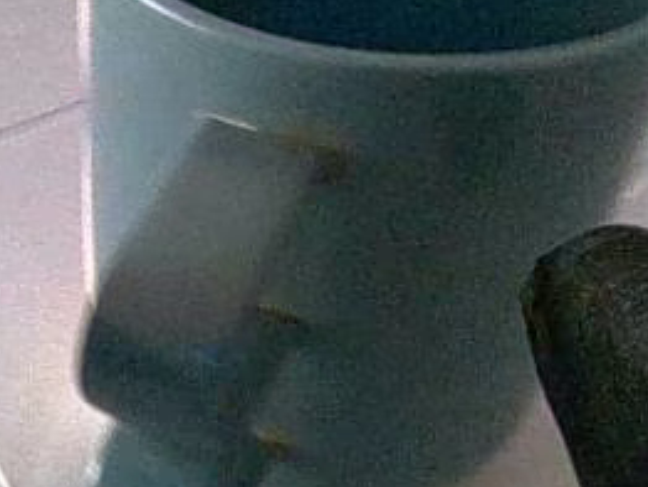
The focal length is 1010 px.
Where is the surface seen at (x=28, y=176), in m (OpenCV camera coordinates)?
(-0.067, -0.015, 0.221)

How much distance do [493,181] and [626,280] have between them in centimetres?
2.7

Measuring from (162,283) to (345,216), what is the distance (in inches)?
1.07

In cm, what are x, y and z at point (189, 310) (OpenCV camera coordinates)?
(-1.3, 0.6, 9.4)

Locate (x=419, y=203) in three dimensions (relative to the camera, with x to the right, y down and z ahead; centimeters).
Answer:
(1.0, -0.4, 11.6)

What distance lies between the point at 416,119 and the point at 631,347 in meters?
0.03

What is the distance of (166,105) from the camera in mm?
114

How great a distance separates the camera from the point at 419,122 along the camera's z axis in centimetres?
10.8

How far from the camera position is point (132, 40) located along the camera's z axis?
0.11m

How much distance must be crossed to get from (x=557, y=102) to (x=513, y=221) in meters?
0.02

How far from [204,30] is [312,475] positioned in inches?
2.79

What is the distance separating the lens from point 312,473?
0.482 ft

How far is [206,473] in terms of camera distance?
103mm

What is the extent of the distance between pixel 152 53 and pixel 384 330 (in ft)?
0.15

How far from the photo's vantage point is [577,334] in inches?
3.74

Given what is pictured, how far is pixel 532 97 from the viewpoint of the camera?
0.11 meters

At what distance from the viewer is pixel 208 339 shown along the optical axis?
0.09 m

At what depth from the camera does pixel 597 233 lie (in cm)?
10.2
